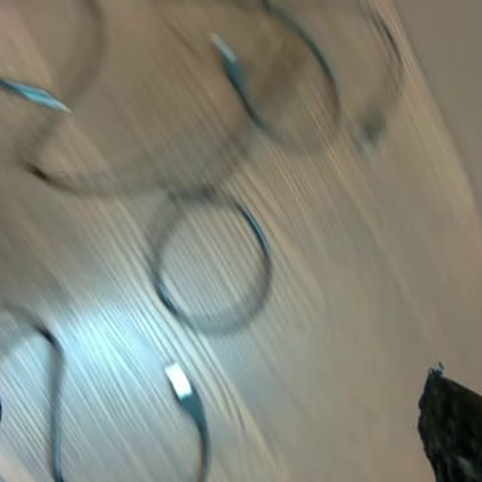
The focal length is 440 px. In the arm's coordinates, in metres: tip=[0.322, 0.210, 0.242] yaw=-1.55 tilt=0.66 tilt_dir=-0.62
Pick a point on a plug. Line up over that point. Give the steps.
Plug: at (177, 382)
Where the gripper would land: (70, 303)
Gap right in the image ≈ 0.085 m
Gap up in the image ≈ -0.066 m
Image right, in the arm's axes = (cos(yaw), sin(yaw)) = (cos(-1.55), sin(-1.55)) = (0.021, -1.000)
Image up, in the arm's axes = (-sin(yaw), cos(yaw)) = (1.000, 0.021)
Move = gap right × image right + gap up × image up = 0.085 × (0.021, -1.000) + (-0.066) × (1.000, 0.021) = (-0.064, -0.086) m
New position = tip + move = (0.322, 0.210) + (-0.064, -0.086) = (0.258, 0.124) m
Length of the move = √((-0.064)² + (-0.086)²) = 0.107 m
Already lined up (within 0.02 m)? 0.107 ≥ 0.02, so no
